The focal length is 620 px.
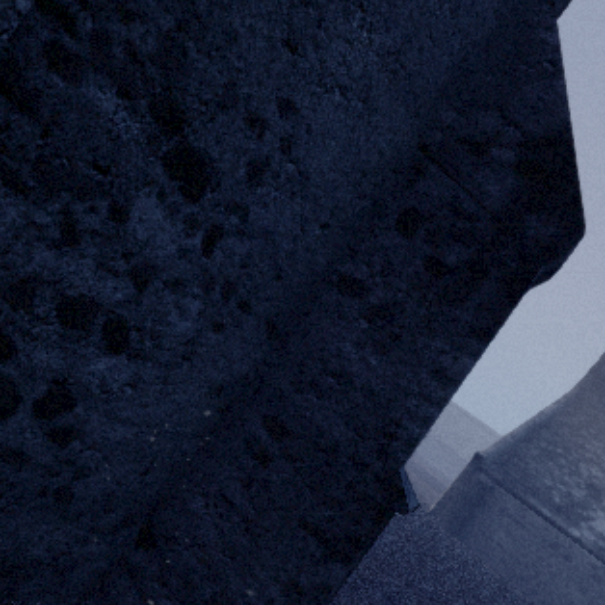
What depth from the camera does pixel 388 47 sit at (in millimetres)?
3336

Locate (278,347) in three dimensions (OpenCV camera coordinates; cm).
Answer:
(-15, 31, 390)

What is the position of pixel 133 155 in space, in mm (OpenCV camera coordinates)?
(-664, -548, 2553)

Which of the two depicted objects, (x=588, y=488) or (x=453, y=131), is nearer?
(x=453, y=131)

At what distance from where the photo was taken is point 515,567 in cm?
2213

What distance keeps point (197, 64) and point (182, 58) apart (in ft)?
0.25

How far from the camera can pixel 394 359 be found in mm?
3727

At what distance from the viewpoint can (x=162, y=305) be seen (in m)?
3.03

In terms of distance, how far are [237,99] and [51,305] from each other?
117 centimetres

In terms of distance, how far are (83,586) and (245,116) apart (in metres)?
2.95

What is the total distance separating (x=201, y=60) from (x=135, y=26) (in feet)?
1.03

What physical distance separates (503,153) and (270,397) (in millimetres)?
1989

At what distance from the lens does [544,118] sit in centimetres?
382

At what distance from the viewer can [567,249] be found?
3.66m

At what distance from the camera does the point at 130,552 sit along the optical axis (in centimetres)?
381

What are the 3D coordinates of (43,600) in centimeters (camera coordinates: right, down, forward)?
(-157, 180, 343)

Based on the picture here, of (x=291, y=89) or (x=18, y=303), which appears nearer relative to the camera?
(x=18, y=303)

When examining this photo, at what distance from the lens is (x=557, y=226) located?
12.1 feet

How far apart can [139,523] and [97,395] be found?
123 centimetres

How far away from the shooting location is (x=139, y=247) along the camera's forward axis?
277 cm

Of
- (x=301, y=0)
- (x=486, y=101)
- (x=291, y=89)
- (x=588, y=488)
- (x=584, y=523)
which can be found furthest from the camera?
(x=588, y=488)

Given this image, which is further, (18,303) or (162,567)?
(162,567)

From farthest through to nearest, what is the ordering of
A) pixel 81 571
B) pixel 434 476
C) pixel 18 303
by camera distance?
pixel 434 476, pixel 81 571, pixel 18 303
